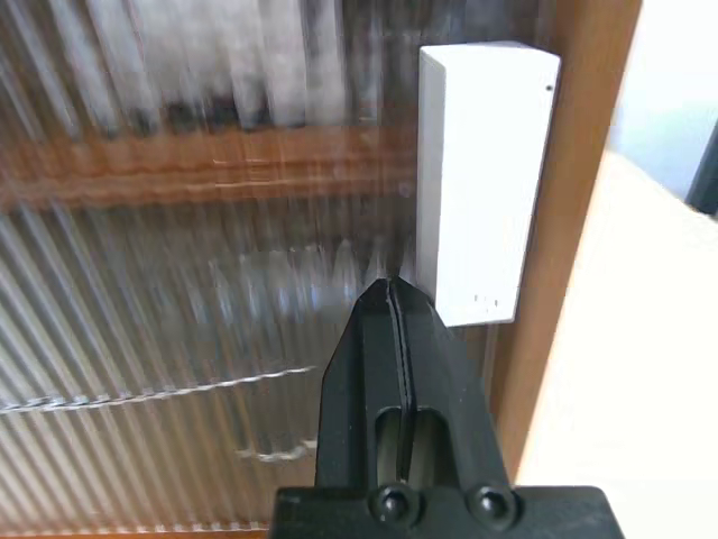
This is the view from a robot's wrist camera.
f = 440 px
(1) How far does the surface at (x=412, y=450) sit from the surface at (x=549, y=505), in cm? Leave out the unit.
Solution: 2.1
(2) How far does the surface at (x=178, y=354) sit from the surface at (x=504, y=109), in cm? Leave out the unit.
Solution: 10.5
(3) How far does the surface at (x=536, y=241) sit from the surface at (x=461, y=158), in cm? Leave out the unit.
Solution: 3.4
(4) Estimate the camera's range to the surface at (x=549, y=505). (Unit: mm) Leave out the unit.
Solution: 57
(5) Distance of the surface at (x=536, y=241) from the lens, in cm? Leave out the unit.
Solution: 10.0
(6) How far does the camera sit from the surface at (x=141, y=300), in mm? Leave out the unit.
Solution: 114
